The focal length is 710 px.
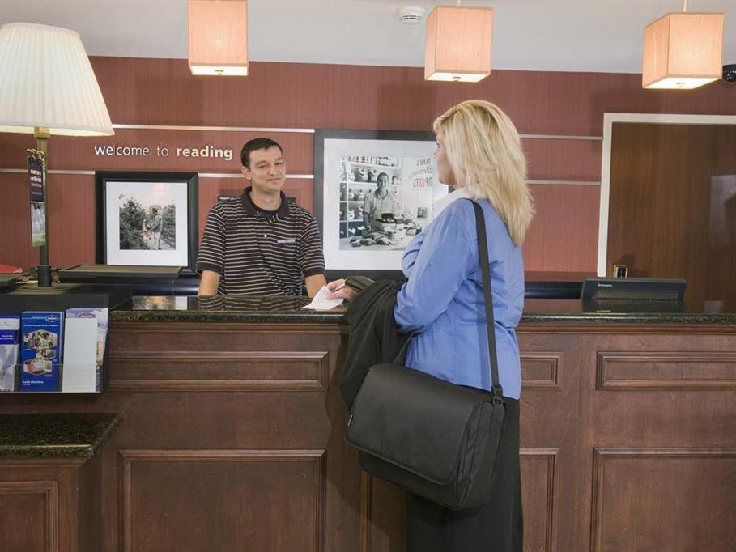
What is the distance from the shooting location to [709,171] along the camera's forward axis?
5.56m

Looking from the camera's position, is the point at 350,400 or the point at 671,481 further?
the point at 671,481

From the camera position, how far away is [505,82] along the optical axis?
5.38 meters

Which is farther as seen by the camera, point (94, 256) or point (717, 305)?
point (94, 256)

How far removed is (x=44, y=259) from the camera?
2133 millimetres

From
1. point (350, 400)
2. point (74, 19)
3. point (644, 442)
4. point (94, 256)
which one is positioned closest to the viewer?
point (350, 400)

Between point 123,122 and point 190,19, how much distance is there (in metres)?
2.43

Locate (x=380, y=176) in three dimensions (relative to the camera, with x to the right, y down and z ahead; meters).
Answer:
(0.09, -0.74, 5.25)

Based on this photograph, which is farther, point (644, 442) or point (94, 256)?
point (94, 256)

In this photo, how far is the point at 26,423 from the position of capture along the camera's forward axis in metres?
2.03

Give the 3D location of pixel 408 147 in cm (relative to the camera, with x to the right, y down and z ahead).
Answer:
(30, -96, 526)

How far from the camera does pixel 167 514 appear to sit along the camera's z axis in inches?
86.2

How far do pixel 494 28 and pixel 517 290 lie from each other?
9.44 feet

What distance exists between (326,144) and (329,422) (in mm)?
3310

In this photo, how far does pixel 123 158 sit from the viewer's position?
5.07m

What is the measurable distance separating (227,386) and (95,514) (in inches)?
20.9

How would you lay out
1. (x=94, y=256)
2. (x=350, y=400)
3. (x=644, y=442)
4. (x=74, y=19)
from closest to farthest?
(x=350, y=400)
(x=644, y=442)
(x=74, y=19)
(x=94, y=256)

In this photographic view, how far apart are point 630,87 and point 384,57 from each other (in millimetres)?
1974

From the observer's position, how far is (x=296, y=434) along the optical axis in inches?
87.1

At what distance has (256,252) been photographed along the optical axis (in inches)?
118

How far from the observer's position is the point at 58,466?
1.85 m

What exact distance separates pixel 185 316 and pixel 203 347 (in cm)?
12

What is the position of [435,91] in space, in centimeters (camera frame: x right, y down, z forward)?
(50, -138, 529)
